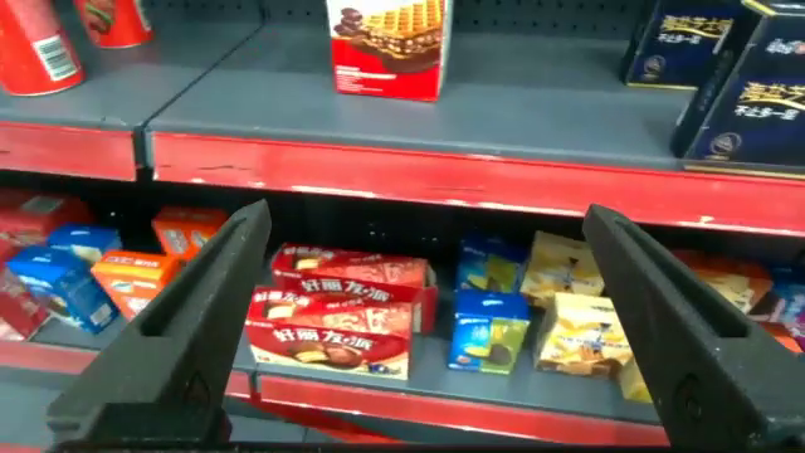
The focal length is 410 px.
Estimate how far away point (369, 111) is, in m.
0.372
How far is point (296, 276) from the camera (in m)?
0.659
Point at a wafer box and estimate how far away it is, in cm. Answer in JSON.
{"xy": [388, 48], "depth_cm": 36.0}
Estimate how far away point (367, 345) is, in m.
0.599
